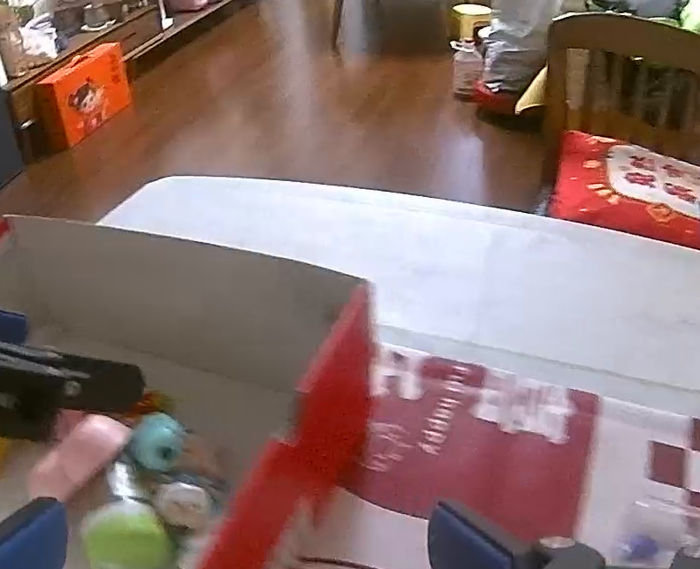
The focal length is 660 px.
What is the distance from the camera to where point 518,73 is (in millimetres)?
2372

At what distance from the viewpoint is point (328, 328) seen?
0.376 m

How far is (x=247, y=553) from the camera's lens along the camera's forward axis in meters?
0.255

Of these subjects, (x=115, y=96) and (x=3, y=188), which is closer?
(x=3, y=188)

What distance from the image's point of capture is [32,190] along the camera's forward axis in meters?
2.228

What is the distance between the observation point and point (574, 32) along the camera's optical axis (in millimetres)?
1142

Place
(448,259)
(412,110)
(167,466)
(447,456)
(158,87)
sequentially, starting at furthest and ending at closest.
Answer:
(158,87)
(412,110)
(448,259)
(447,456)
(167,466)

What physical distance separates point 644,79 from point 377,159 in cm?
100.4

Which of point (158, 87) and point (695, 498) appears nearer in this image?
point (695, 498)

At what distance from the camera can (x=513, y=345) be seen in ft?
1.509

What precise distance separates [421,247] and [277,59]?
9.451 ft

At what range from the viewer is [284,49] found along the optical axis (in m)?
3.325

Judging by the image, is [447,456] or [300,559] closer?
[300,559]

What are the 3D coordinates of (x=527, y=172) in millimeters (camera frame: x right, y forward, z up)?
(611, 2190, 387)

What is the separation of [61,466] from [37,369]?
0.188 metres

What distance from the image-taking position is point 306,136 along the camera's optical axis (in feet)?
8.055

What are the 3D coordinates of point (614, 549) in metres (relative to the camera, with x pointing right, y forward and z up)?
(0.153, 0.327, -0.142)

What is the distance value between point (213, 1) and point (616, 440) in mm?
3824

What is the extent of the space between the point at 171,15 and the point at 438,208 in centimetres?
332.8

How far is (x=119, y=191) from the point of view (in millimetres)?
2175

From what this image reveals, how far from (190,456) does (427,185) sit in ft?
6.137

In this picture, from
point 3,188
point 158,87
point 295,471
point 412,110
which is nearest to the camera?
point 295,471

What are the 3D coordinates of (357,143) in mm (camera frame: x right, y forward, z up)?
(35, 2399, 519)
